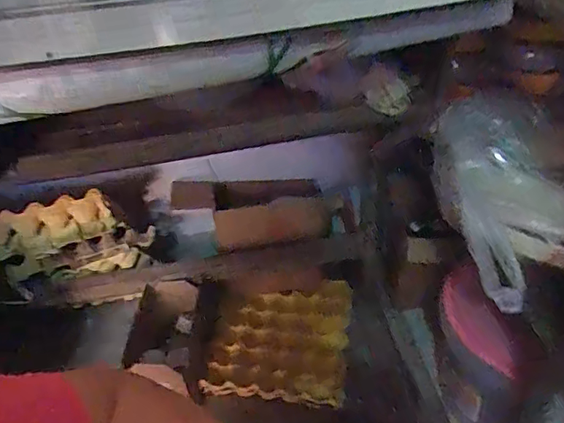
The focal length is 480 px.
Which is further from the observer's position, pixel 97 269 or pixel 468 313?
pixel 97 269

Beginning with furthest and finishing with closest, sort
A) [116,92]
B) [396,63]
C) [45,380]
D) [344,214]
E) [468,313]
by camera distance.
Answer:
[344,214] → [468,313] → [396,63] → [116,92] → [45,380]

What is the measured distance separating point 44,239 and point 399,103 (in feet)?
2.115

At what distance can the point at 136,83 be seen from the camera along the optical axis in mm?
474

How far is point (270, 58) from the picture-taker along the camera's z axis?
1.565 feet

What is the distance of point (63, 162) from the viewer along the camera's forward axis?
0.616m

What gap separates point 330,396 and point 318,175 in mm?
489

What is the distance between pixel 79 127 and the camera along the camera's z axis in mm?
563

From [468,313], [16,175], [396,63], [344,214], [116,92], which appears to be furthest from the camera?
[344,214]

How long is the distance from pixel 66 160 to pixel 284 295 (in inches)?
23.00

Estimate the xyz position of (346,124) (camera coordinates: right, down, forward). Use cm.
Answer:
(8.7, -11.6, 63.8)

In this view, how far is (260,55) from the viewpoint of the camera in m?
0.473

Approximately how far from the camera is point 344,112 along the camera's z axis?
61.7cm

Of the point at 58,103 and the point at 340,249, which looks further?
the point at 340,249

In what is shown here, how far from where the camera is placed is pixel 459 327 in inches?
29.87

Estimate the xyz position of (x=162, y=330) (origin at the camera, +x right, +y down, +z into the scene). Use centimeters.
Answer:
(-24.8, 24.7, 100.4)

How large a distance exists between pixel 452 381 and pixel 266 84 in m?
0.630

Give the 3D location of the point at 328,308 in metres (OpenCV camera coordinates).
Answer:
(0.107, 0.223, 1.091)

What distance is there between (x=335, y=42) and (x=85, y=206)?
0.549 m

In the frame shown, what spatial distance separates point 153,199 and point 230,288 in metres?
0.307

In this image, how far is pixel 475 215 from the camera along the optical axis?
1.910 ft

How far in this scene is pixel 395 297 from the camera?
1030mm

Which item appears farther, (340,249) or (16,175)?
(340,249)
